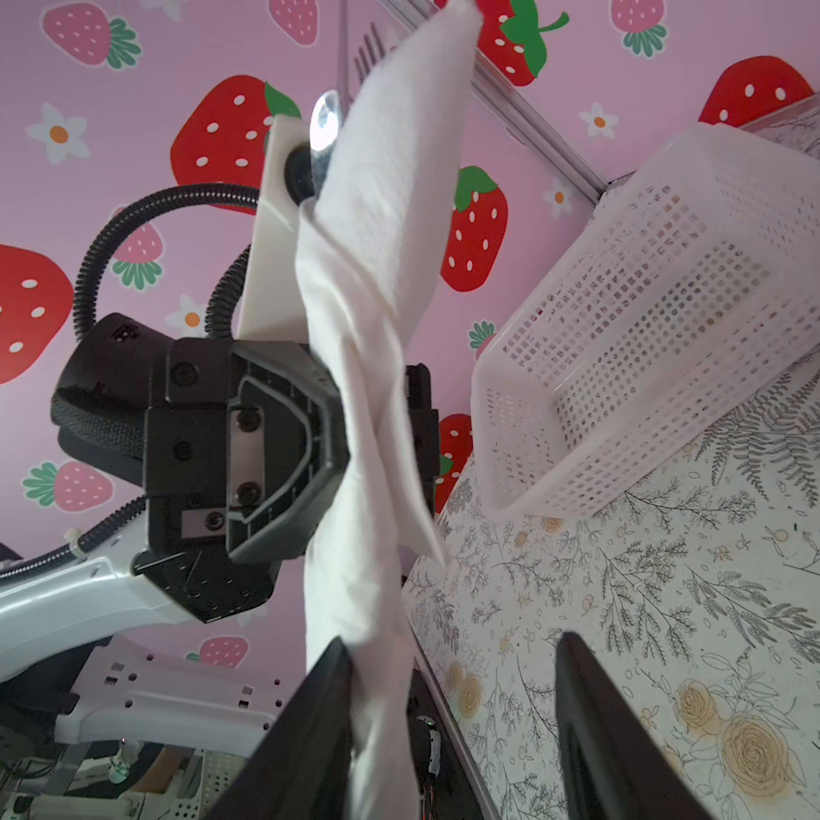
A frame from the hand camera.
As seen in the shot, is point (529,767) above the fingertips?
no

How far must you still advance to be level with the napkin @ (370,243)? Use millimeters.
38 millimeters

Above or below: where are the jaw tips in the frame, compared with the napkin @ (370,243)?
below

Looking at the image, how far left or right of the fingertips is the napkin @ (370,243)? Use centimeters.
1.7 centimeters to the left

